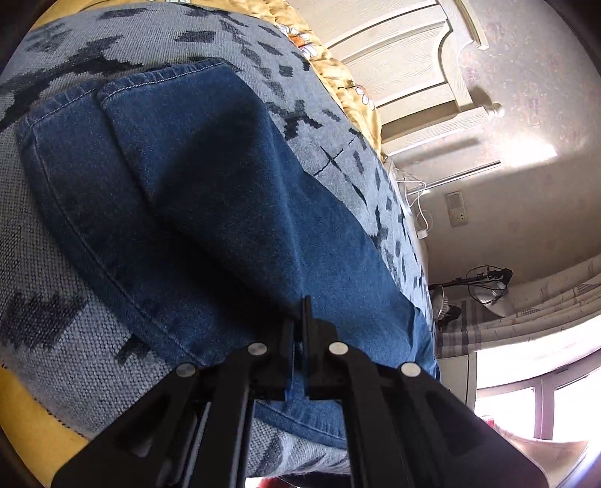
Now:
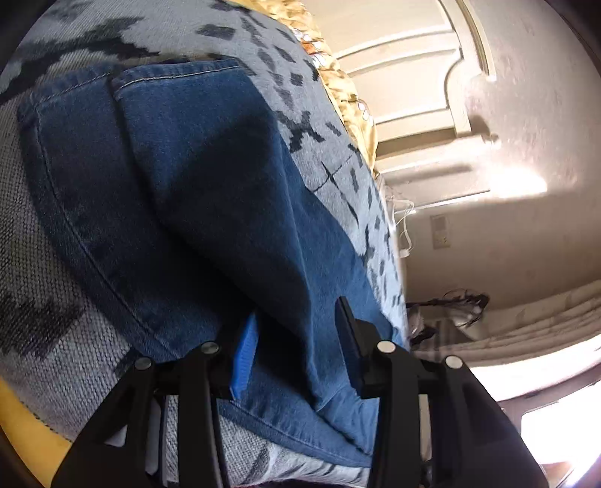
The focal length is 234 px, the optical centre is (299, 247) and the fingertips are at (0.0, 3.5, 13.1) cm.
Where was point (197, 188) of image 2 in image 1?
[187, 180]
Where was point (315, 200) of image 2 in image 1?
[315, 183]
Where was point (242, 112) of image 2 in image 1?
[229, 104]
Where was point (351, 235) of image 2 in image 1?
[359, 216]
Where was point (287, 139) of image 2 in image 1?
[281, 128]
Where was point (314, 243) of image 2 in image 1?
[316, 223]
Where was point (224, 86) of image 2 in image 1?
[208, 83]
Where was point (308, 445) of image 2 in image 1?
[326, 434]
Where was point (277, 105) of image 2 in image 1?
[267, 96]
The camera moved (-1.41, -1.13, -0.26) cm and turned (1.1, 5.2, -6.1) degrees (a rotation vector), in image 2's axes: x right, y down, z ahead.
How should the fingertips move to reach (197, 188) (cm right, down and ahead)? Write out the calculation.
Match in image 1: (187, 180)
Lens distortion: too large to triangulate
Depth ≈ 11.4 cm
Right of the camera ≈ -5.4 cm
Down from the camera ≈ -3.1 cm
Offset = (right, down, depth) - fingertips = (-5.4, -3.1, 11.4) - (0.0, 3.5, 13.1) = (-5.4, -6.6, -1.7) cm
Between the fingers? no
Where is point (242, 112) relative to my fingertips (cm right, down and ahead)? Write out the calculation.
Match in image 1: (229, 104)
Lens distortion: too large to triangulate
Depth ≈ 15.2 cm
Right of the camera ≈ -4.3 cm
Down from the camera ≈ -10.2 cm
Offset = (right, down, depth) - fingertips = (-4.3, -10.2, 15.2) - (0.0, 3.5, 13.1) = (-4.3, -13.7, 2.1) cm
Between the fingers? no
